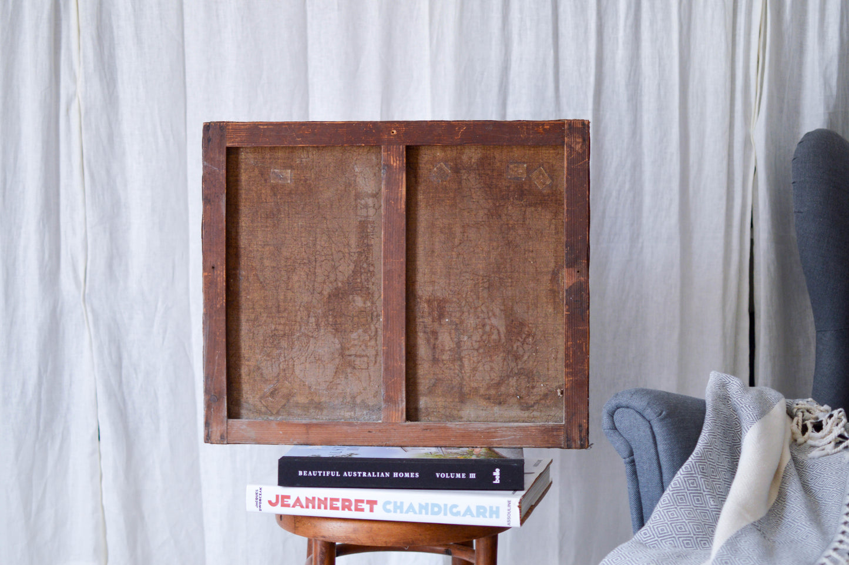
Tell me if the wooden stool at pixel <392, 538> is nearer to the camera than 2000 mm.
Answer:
Yep.
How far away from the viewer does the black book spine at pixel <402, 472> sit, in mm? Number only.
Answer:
1015
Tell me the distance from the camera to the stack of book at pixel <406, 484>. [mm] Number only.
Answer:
1013
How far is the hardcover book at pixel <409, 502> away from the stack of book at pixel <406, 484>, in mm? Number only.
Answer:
29
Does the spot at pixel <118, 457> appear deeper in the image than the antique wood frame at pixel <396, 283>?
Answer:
Yep.
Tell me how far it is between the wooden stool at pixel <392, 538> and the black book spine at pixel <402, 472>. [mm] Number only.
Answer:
74
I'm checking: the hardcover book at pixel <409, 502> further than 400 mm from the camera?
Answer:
Yep.
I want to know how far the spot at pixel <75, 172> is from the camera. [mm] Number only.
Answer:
1415
